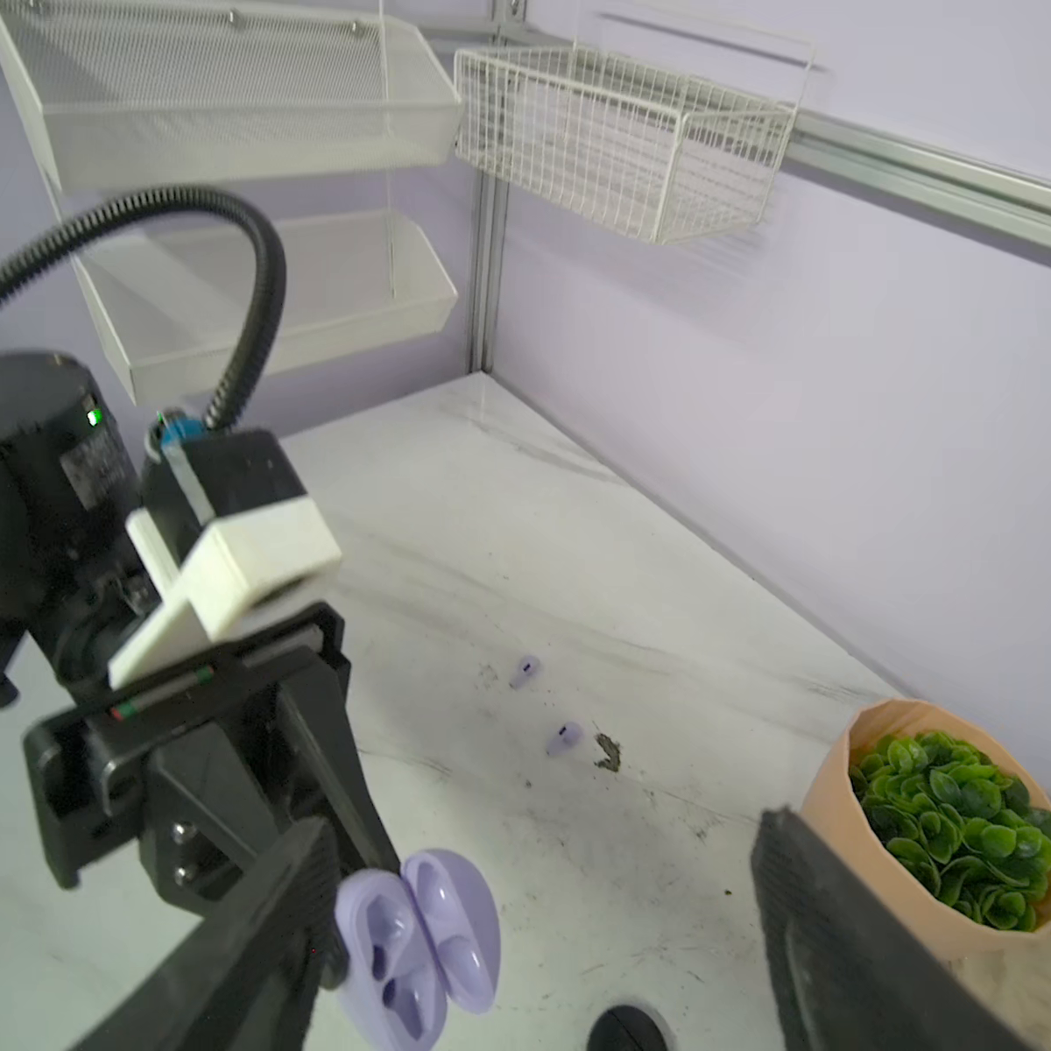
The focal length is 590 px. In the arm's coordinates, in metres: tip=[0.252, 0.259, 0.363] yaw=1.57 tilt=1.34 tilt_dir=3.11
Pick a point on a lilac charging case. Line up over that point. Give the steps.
Lilac charging case: at (419, 921)
Where the gripper would land: below the image
Offset right in the image ~ -0.021 m
Offset up in the image ~ 0.020 m
Image right, in the arm's axes = (cos(yaw), sin(yaw)) = (cos(1.57), sin(1.57)) = (0.001, 1.000)
Image up, in the arm's axes = (-sin(yaw), cos(yaw)) = (-1.000, 0.001)
Move = offset right * image right + offset up * image up = -0.021 * (0.001, 1.000) + 0.020 * (-1.000, 0.001) = (-0.020, -0.021) m
Goal = tip + move = (0.252, 0.259) + (-0.020, -0.021) = (0.232, 0.238) m
Length of the move = sqrt((-0.020)**2 + (-0.021)**2) = 0.029 m
Lined up before moving (within 0.02 m)? 0.029 >= 0.02, so no
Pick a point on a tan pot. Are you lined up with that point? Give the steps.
Tan pot: at (944, 928)
Where the gripper would land: below the image
Offset right in the image ~ 0.266 m
Offset up in the image ~ 0.070 m
Image right, in the arm's axes = (cos(yaw), sin(yaw)) = (cos(1.57), sin(1.57)) = (0.001, 1.000)
Image up, in the arm's axes = (-sin(yaw), cos(yaw)) = (-1.000, 0.001)
Move = offset right * image right + offset up * image up = 0.266 * (0.001, 1.000) + 0.070 * (-1.000, 0.001) = (-0.070, 0.266) m
Goal = tip + move = (0.252, 0.259) + (-0.070, 0.266) = (0.182, 0.525) m
Length of the move = sqrt((-0.070)**2 + 0.266**2) = 0.275 m
Lined up (within 0.02 m)? 0.275 >= 0.02, so no
